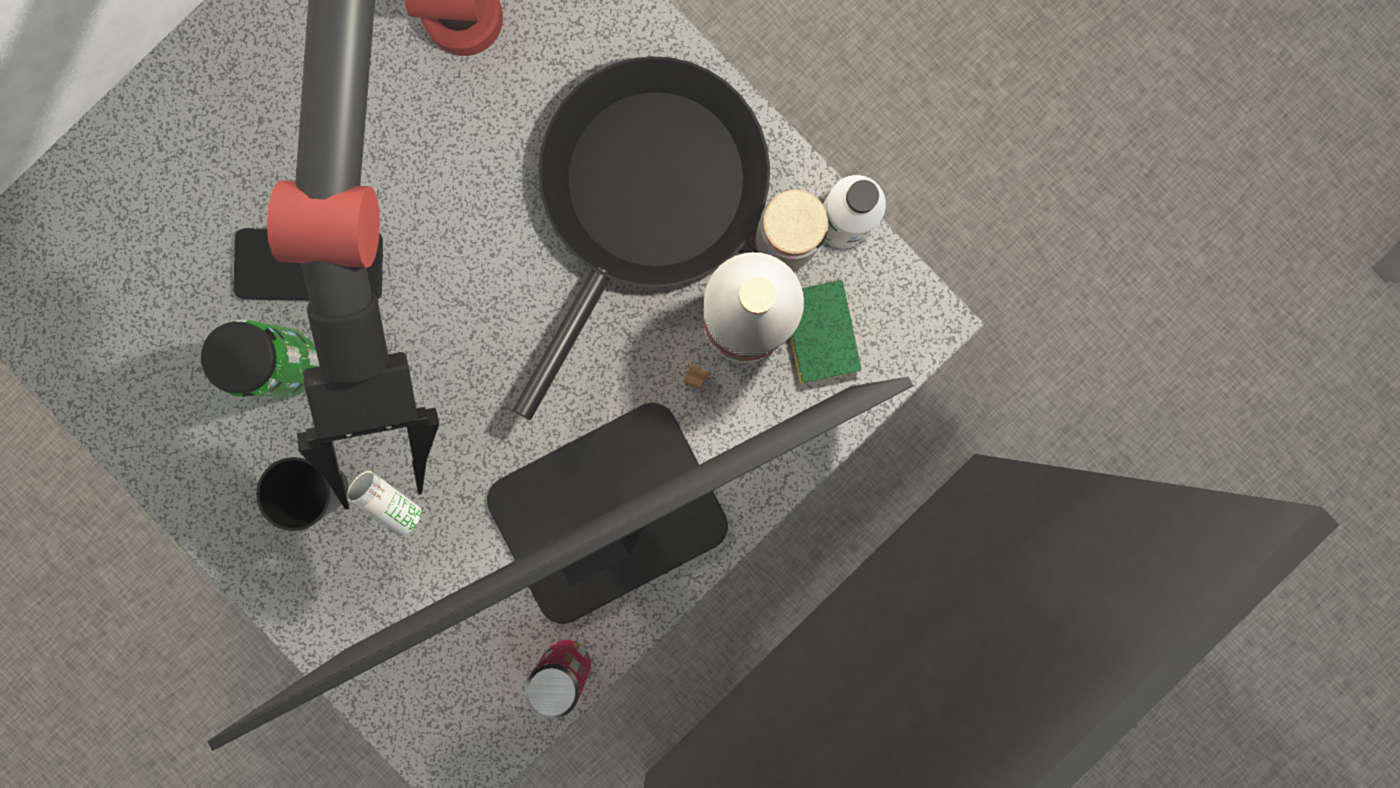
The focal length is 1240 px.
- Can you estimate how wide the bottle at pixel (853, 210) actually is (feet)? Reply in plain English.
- The bottle at pixel (853, 210) is roughly 0.2 feet across.
